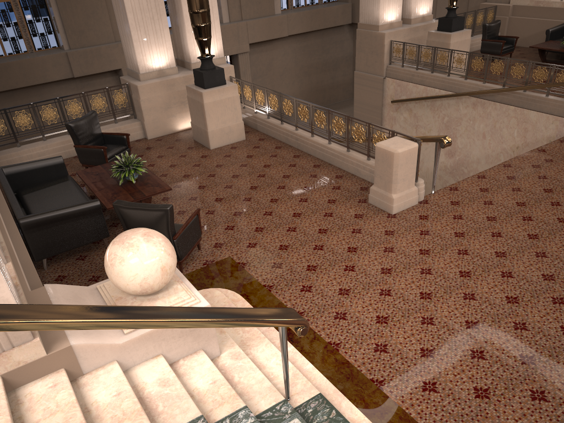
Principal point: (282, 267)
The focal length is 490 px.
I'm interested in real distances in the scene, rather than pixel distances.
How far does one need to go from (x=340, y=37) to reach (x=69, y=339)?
18.9 m

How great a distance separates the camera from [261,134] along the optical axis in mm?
8825

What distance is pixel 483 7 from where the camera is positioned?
13654 millimetres

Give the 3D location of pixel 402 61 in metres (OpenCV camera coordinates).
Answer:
(2.76, -4.71, 11.10)

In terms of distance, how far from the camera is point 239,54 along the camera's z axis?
16401 mm

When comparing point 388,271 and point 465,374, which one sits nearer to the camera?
point 465,374

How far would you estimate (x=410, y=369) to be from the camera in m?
3.93

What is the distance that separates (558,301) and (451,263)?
1.04 meters

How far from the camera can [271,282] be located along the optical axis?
5.04m

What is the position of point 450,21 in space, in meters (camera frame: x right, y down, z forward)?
(3.64, -5.30, 10.45)

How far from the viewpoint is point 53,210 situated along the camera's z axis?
527cm

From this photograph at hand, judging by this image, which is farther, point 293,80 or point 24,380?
point 293,80

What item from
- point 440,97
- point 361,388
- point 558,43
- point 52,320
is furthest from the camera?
point 558,43

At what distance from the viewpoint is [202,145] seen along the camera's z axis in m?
8.57

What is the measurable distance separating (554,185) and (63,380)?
6241mm

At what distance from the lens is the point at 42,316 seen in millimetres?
2185

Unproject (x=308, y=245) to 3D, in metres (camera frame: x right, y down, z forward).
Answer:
(0.30, -0.25, 5.59)

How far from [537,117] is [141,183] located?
23.4 feet

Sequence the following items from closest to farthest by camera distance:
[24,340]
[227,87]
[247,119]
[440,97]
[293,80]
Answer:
[24,340], [227,87], [247,119], [440,97], [293,80]

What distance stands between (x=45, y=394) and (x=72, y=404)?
0.21 metres

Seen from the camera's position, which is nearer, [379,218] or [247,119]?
[379,218]

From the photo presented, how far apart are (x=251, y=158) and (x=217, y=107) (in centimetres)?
110

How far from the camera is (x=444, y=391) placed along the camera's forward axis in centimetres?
372
